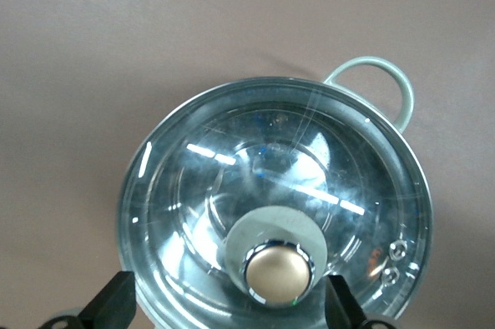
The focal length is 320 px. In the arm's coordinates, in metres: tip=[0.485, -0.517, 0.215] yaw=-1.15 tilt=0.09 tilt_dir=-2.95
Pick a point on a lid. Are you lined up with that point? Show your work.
Lid: pixel (232, 174)
Going straight down, the gripper lands at: (236, 257)
Gap right in the image ≈ -0.012 m
Gap up in the image ≈ 0.026 m
Image right, in the arm's axes = (cos(yaw), sin(yaw)) = (cos(-1.15), sin(-1.15)) = (0.408, -0.913)
Image up, in the arm's axes = (-sin(yaw), cos(yaw)) = (0.913, 0.408)
Move = gap right · image right + gap up · image up = -0.012 · (0.408, -0.913) + 0.026 · (0.913, 0.408) = (0.019, 0.022) m
Target = tip + move = (0.485, -0.517) + (0.019, 0.022) = (0.504, -0.495) m
Distance to move = √(0.019² + 0.022²) = 0.029 m
Lined up (within 0.02 m)? 0.029 ≥ 0.02, so no
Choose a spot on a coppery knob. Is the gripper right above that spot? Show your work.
Coppery knob: pixel (278, 273)
Going straight down, the gripper lands at: (236, 257)
Gap right in the image ≈ 0.025 m
Gap up in the image ≈ -0.003 m
Image right, in the arm's axes = (cos(yaw), sin(yaw)) = (cos(-1.15), sin(-1.15)) = (0.408, -0.913)
Image up, in the arm's axes = (-sin(yaw), cos(yaw)) = (0.913, 0.408)
Move = gap right · image right + gap up · image up = 0.025 · (0.408, -0.913) + (-0.003) · (0.913, 0.408) = (0.007, -0.024) m
Target = tip + move = (0.485, -0.517) + (0.007, -0.024) = (0.492, -0.541) m
Distance to move = √(0.007² + (-0.024)²) = 0.025 m
Lined up (within 0.02 m)? 0.025 ≥ 0.02, so no
